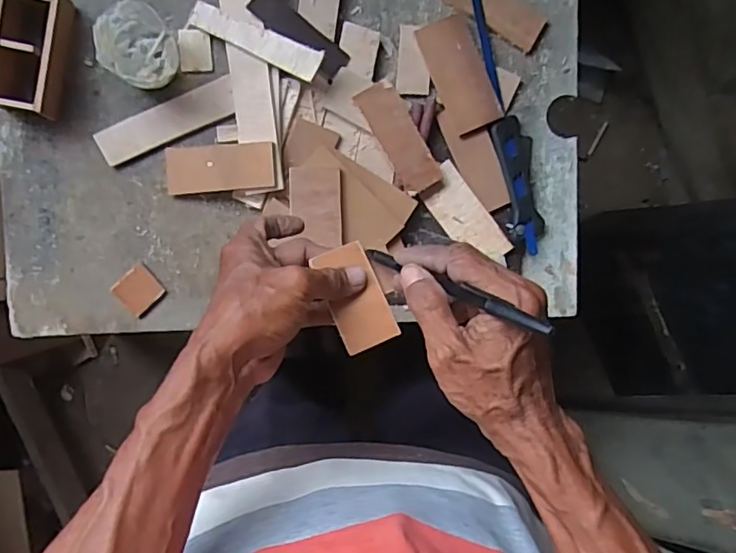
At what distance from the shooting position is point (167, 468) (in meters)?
0.302

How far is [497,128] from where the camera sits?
22.27 inches

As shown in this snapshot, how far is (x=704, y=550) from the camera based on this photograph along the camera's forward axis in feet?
2.875

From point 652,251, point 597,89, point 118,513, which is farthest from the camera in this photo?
point 597,89

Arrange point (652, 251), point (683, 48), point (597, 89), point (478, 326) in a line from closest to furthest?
point (478, 326) → point (652, 251) → point (683, 48) → point (597, 89)

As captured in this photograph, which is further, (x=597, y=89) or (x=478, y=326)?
(x=597, y=89)

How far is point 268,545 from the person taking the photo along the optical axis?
0.342 metres

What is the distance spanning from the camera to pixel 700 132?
103.5 centimetres

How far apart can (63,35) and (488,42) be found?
1.329ft

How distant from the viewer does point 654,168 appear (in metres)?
1.144

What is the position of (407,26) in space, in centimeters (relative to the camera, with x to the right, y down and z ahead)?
(3.9, -24.8, 56.4)

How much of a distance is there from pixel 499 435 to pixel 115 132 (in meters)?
0.457

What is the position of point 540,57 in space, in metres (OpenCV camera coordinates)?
(0.175, -0.221, 0.575)

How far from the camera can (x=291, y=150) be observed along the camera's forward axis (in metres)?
0.551

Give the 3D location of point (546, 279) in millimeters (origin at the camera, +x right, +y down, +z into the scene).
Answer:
(187, 3, 594)

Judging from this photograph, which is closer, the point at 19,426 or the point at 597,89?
the point at 19,426

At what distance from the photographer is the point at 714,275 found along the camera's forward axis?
71.2 cm

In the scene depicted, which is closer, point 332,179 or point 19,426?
point 332,179

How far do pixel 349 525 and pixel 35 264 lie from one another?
413mm

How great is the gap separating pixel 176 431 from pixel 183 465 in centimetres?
1.9

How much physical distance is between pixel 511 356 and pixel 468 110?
0.326 m

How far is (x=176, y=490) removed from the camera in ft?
0.992

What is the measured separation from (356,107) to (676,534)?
0.845 m
